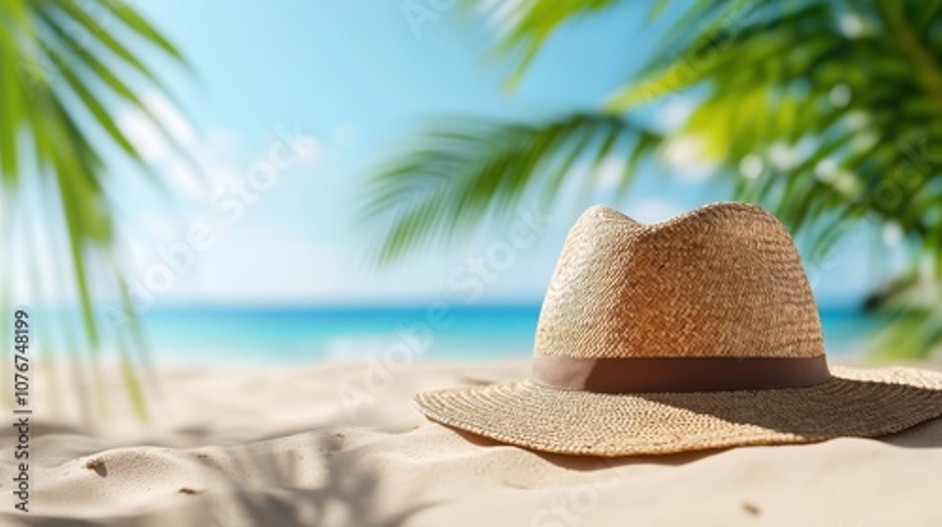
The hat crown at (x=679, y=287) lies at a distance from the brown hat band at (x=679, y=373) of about 5 centimetres.
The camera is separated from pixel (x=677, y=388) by 90 centimetres.
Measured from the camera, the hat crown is 91 centimetres away.
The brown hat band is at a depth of 90 centimetres.
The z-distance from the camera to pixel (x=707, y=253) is 91 centimetres.
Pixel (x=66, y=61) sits 57 centimetres from the camera.
